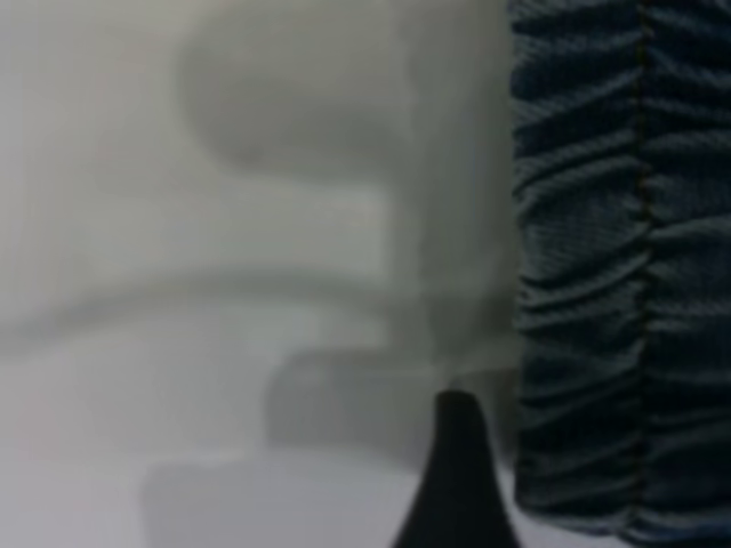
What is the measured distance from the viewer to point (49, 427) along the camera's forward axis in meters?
0.117

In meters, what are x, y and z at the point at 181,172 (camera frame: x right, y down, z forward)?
(-0.031, -0.018, 0.113)

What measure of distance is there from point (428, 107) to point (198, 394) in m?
0.061

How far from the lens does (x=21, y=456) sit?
11.7cm

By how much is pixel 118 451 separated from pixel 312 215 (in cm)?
5.2

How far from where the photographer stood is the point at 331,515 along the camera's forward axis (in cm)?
12.2

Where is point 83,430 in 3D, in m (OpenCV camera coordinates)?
(-0.048, 0.025, 0.118)

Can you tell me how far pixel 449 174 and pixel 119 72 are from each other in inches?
2.16

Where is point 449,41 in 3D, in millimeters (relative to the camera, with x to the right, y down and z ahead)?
(12, -39, 114)

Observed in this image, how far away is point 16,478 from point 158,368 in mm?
29

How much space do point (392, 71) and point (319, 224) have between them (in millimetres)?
27

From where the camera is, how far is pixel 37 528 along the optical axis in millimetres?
120

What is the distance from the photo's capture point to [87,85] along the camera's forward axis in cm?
11.1

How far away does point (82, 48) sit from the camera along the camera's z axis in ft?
0.363

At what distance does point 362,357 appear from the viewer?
0.120 metres

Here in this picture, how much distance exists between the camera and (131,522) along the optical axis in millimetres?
121

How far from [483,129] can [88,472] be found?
0.286ft

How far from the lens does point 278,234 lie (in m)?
0.115
